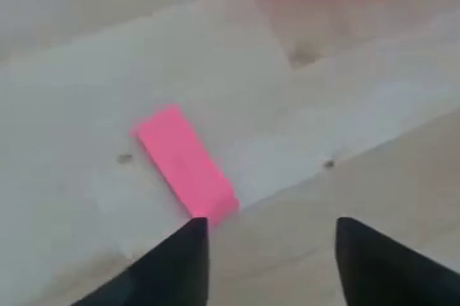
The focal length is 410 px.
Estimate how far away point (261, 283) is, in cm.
16.2
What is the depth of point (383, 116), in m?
0.183
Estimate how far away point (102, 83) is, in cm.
16.8
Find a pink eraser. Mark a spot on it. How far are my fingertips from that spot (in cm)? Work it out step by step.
Where the fingertips would meet: at (275, 238), depth: about 11.0 cm
Pink eraser: at (167, 136), depth: about 16.2 cm
Forward = object depth - fingertip depth = 16.2 - 11.0 = 5.2 cm
Right of the fingertips: about -3.8 cm
Down from the fingertips: about -3.1 cm
Total distance = sqrt(forward^2 + right^2 + down^2) = sqrt(5.2^2 + (-3.8)^2 + (-3.1)^2) = 7.1 cm
